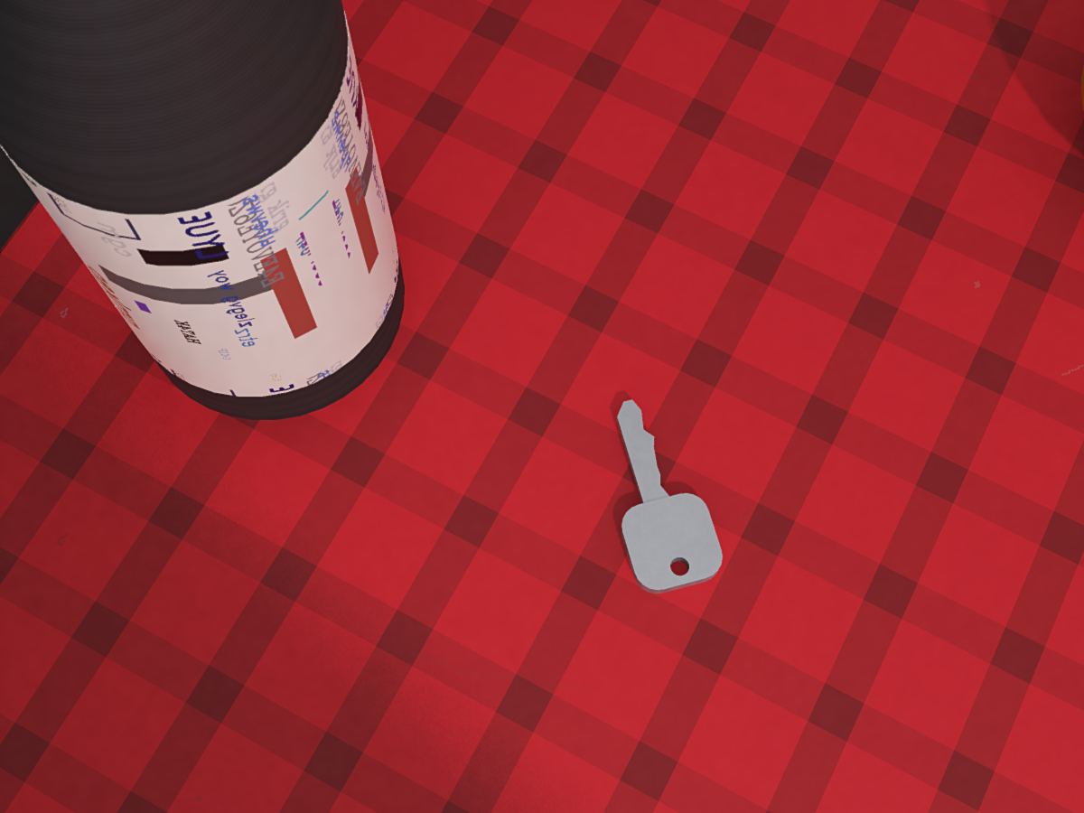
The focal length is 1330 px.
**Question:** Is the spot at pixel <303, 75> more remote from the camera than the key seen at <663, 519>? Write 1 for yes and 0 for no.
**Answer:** 0

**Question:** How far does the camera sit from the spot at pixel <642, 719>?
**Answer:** 27.2 centimeters

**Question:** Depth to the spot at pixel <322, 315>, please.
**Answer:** 25.9 centimeters

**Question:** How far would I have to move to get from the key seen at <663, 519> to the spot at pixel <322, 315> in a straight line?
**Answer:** 8.4 centimeters

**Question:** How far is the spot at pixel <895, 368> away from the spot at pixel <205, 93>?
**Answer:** 17.2 centimeters

